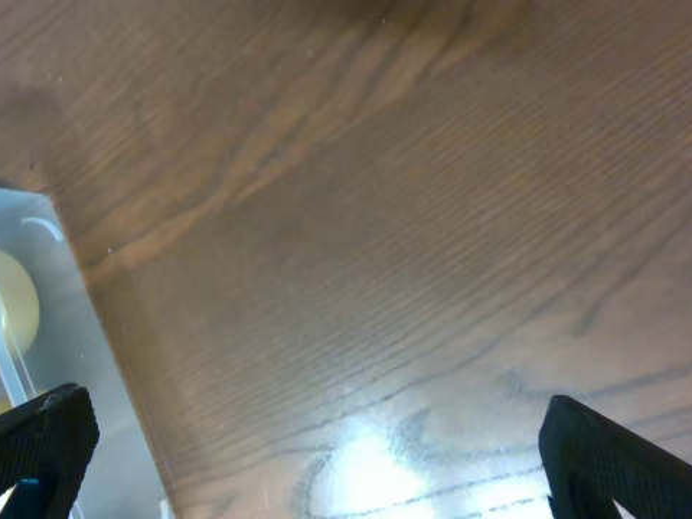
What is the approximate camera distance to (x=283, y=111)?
0.306 m

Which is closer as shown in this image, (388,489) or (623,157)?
(623,157)

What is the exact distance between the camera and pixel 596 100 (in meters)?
0.274

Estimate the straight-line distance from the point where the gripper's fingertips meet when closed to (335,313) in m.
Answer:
0.219

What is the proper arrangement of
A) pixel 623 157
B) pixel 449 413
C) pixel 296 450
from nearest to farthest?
1. pixel 623 157
2. pixel 449 413
3. pixel 296 450

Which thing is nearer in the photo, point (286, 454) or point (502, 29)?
point (502, 29)

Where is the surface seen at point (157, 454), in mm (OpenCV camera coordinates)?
(-145, 151, 349)

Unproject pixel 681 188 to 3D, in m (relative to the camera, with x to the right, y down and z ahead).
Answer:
(0.185, -0.040, 0.272)

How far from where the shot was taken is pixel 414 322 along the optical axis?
30.5 centimetres

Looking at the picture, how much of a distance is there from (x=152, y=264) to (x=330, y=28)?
0.204 meters

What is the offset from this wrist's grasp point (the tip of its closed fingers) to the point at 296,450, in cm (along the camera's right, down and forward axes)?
(-2.8, 10.1, 23.4)

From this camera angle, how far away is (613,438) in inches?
3.00

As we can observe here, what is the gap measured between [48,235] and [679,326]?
42.4 cm

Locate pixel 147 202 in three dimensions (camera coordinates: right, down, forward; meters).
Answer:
(-0.144, -0.041, 0.329)

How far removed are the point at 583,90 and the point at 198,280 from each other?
0.271 meters

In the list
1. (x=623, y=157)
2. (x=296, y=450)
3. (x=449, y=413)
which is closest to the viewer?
(x=623, y=157)

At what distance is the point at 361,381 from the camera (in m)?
0.315

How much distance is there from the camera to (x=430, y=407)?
30.9 cm

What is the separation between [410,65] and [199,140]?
148 mm

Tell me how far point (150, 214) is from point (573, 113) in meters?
0.282

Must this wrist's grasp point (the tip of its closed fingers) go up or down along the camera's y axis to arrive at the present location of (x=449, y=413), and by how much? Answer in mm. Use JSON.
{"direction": "down", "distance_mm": 65}

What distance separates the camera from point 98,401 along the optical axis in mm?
332

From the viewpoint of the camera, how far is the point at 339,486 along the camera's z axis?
0.326 meters

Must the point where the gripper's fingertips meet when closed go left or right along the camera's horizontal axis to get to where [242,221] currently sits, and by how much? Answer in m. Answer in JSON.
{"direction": "left", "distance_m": 0.064}

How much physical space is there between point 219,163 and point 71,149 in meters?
0.122

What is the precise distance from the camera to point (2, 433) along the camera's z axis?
0.071 metres
